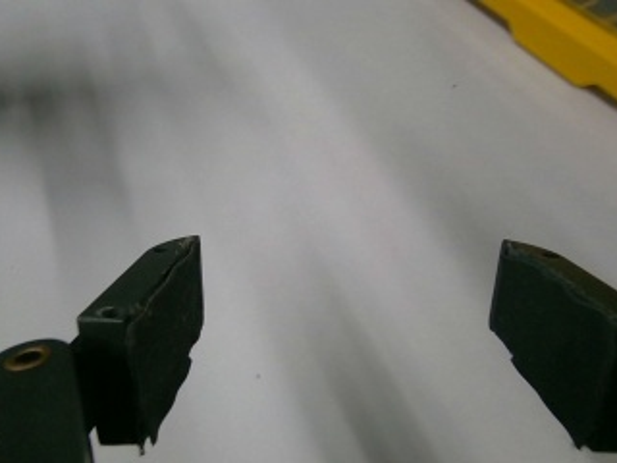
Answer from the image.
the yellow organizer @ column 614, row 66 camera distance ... 20.3 centimetres
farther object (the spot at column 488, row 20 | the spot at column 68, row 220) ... the spot at column 488, row 20
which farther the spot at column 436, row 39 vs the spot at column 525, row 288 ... the spot at column 436, row 39
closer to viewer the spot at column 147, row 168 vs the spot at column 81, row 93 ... the spot at column 147, row 168
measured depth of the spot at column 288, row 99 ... 24.9 centimetres
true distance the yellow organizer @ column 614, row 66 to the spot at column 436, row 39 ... 9.8 centimetres
